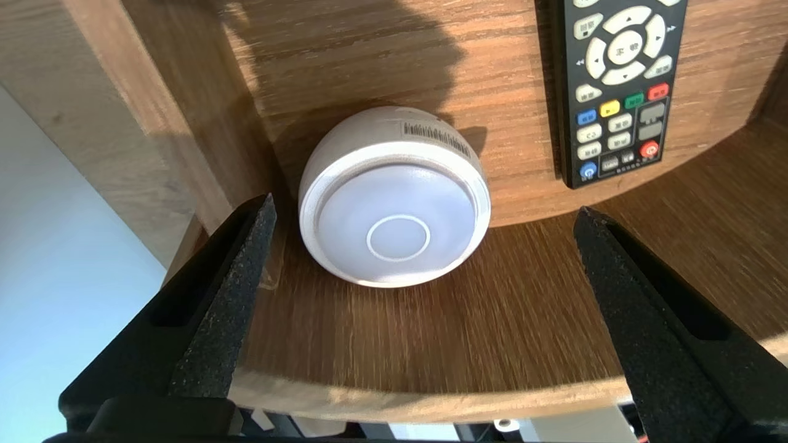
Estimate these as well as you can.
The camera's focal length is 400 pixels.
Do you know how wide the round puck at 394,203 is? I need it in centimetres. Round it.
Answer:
approximately 8 centimeters
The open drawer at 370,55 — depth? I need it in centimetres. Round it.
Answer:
approximately 17 centimeters
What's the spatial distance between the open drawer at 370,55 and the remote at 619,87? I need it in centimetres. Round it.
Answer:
approximately 11 centimeters
